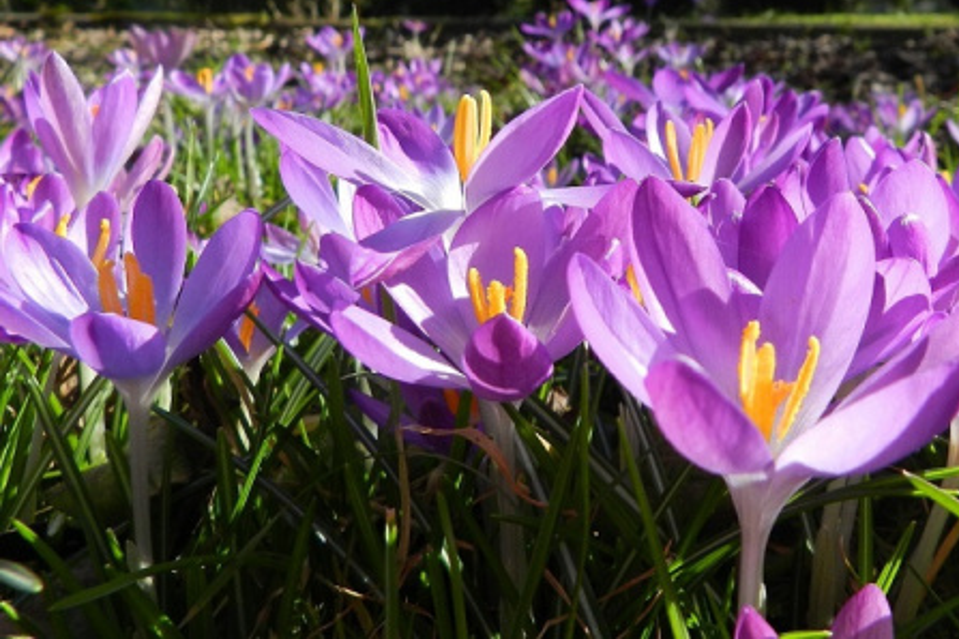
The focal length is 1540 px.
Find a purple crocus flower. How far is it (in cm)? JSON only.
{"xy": [762, 359], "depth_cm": 20.3}
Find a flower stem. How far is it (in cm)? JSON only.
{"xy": [507, 498], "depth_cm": 21.1}
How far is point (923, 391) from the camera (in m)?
0.198
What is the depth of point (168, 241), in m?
0.210
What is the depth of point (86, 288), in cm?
21.0
